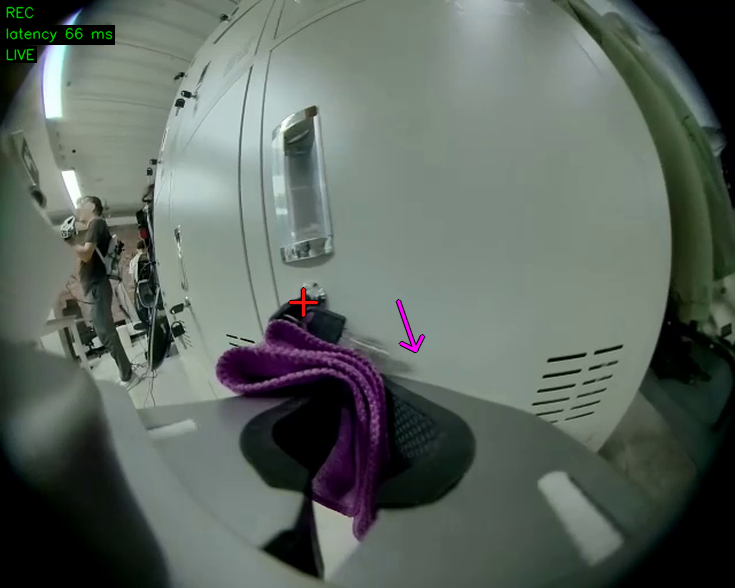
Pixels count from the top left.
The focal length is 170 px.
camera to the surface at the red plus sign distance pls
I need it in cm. Depth: 10.7 cm.
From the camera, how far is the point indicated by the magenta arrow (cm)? About 9.3 cm.
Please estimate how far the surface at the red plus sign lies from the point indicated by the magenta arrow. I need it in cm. My estimate is 7.4 cm.
